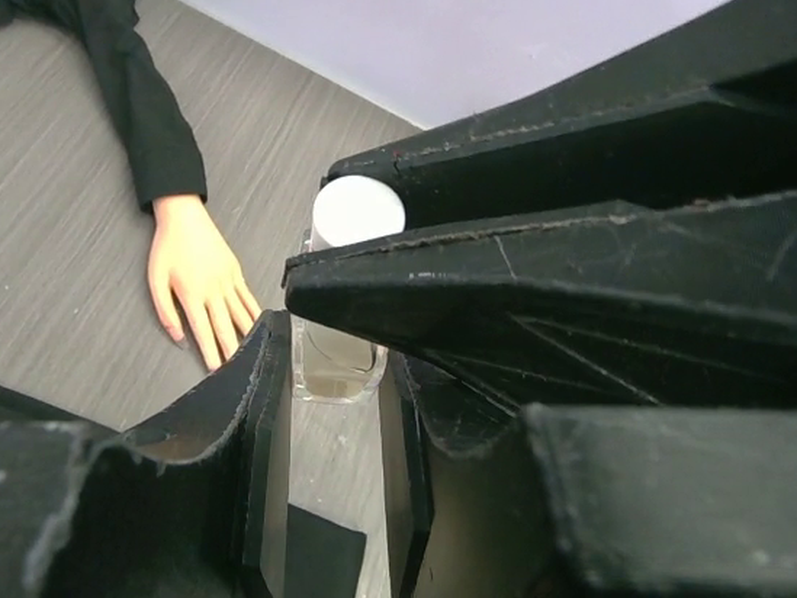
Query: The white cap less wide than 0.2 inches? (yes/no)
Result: No
